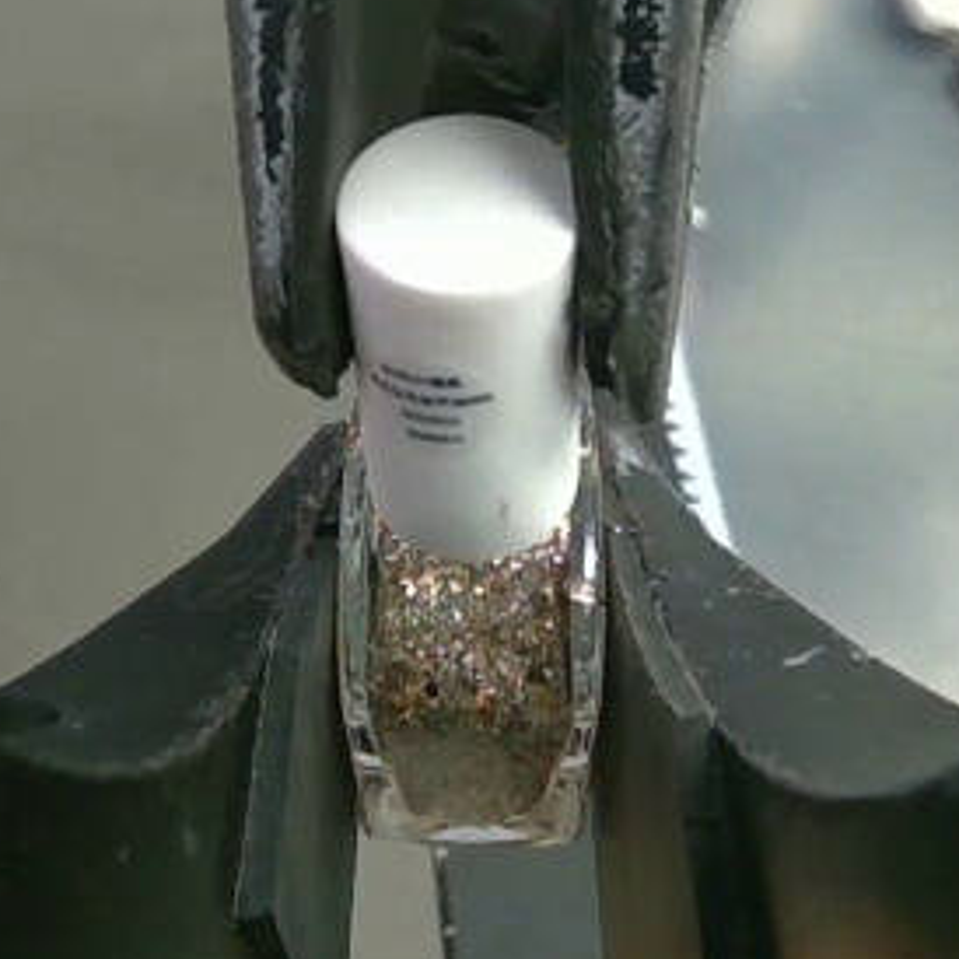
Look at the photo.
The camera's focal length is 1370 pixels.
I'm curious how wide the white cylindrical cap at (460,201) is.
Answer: Approx. 14 mm.
